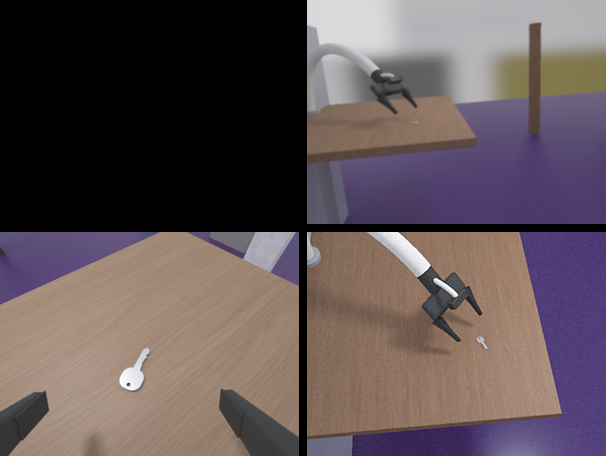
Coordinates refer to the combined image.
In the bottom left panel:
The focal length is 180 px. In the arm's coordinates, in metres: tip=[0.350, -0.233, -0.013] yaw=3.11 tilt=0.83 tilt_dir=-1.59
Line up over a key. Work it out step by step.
Key: at (134, 374)
Spot straight below the gripper: (139, 416)
Gap right in the picture ~ -0.005 m
Gap up in the picture ~ 0.038 m
Picture right, in the arm's axes = (cos(yaw), sin(yaw)) = (cos(3.11), sin(3.11)) = (-1.000, 0.032)
Picture up, in the arm's axes = (-sin(yaw), cos(yaw)) = (-0.032, -1.000)
Move = gap right * picture right + gap up * picture up = -0.005 * (-1.000, 0.032) + 0.038 * (-0.032, -1.000) = (0.004, -0.038) m
Target = tip + move = (0.350, -0.233) + (0.004, -0.038) = (0.354, -0.271) m
Distance to move = sqrt(0.004**2 + (-0.038)**2) = 0.038 m
Lined up to begin with (within 0.02 m)? 0.038 >= 0.02, so no
